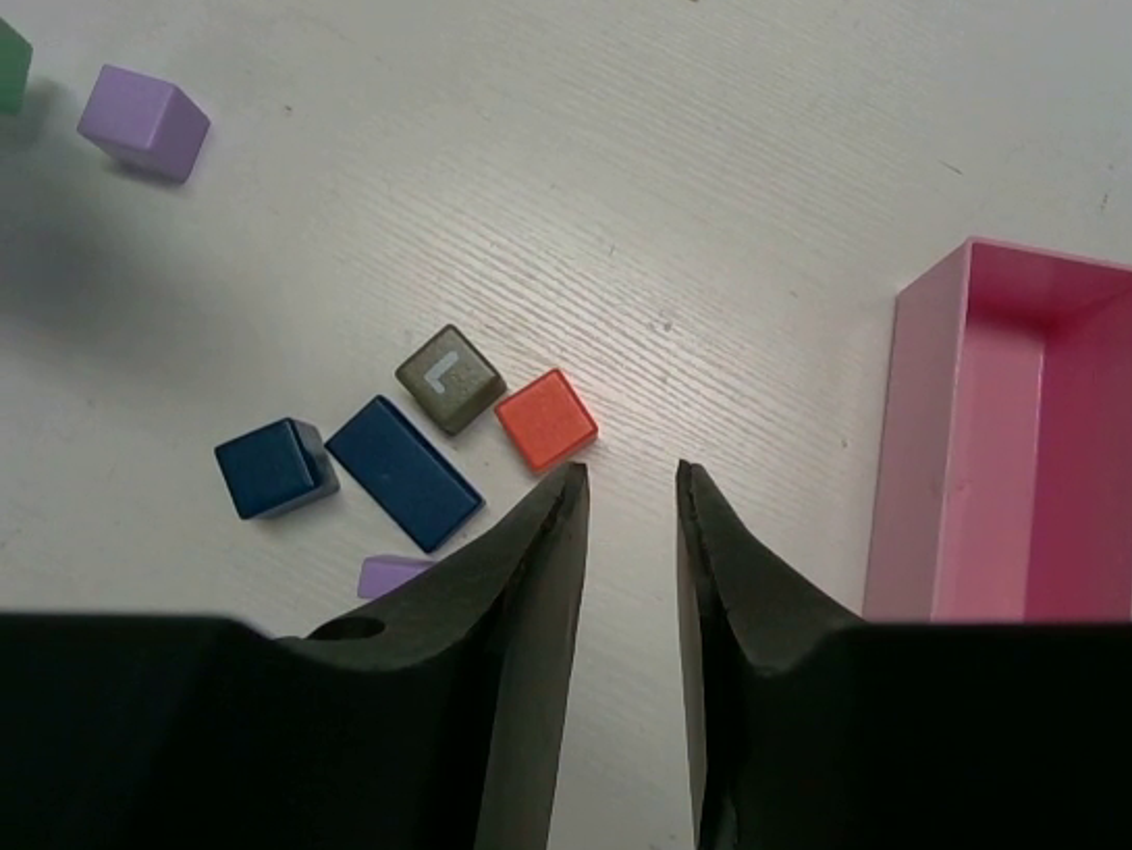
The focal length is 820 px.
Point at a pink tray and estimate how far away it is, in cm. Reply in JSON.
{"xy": [1018, 395], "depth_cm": 35.8}
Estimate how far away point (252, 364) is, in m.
0.331
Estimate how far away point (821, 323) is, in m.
0.357
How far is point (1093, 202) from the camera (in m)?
0.378
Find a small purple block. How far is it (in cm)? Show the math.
Location: (140, 119)
Opposite edges: (128, 165), (161, 82)
Span in pixels = sqrt((161 - 128)^2 + (165 - 82)^2) = 89 px
True span ≈ 3.7 cm
Distance = focal length * true span / span in pixels = 820 * 3.7 / 89 = 34.1 cm
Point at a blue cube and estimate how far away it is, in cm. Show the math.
Location: (279, 472)
Opposite edges: (260, 428), (293, 508)
Span in pixels = sqrt((293 - 260)^2 + (508 - 428)^2) = 87 px
True span ≈ 3.3 cm
Distance = focal length * true span / span in pixels = 820 * 3.3 / 87 = 31.1 cm
